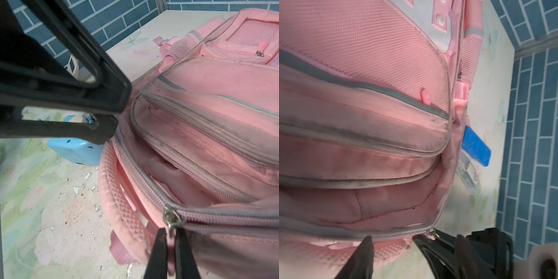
Prompt: the depth at the metal slider at (170,217)? (Unit: centimetres) Tell me briefly.
Response: The metal slider at (170,217) sits about 8.1 cm away.

Prompt: What's the z-distance of the point at (213,12) from the camera? (Unit: centimetres) Tell me briefly.
Response: I'd say 48.3 cm.

Prompt: Would you say the point at (123,18) is behind the light blue block at (77,149), depth-wise, from the camera's view?
Response: yes

Prompt: is the point at (177,25) closer than 70 cm to the camera
Response: yes

Prompt: distance from the light blue block at (77,149) to the metal slider at (170,217)? (Unit: centimetres) Tell me briefly.
Response: It comes to 18.7 cm.

